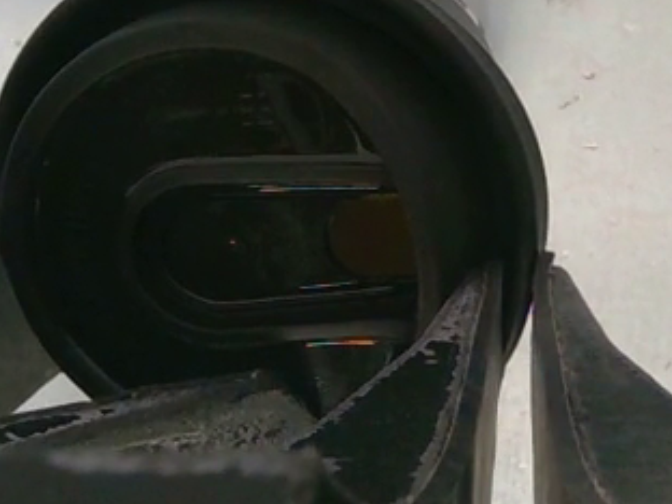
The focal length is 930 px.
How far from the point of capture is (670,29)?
21.2 centimetres

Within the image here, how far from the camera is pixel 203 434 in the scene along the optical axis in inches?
5.30

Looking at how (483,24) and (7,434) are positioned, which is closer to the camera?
(7,434)

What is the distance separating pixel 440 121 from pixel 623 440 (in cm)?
6.9

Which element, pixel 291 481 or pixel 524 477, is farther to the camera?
pixel 524 477

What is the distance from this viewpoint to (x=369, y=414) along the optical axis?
8.9 cm

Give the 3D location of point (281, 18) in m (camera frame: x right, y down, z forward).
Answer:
(-0.007, -0.032, 0.129)

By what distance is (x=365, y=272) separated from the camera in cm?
14.9

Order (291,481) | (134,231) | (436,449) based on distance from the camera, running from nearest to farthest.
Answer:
1. (291,481)
2. (436,449)
3. (134,231)

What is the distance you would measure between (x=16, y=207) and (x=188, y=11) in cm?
4.3

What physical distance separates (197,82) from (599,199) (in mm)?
130

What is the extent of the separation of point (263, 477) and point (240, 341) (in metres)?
0.12

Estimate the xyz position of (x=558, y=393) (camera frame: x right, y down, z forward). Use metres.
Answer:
(0.022, 0.014, 0.091)

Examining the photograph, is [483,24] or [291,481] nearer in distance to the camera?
[291,481]

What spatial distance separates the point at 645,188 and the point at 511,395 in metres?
0.07

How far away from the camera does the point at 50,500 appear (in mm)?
36

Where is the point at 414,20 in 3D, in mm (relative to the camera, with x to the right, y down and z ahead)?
(12, -34, 134)

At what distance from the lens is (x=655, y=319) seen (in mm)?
245

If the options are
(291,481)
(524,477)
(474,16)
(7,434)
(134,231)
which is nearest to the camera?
(291,481)

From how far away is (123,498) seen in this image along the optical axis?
3.6cm

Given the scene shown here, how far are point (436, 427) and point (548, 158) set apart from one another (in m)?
0.16

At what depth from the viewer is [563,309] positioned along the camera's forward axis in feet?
0.38

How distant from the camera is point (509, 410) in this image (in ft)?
0.87
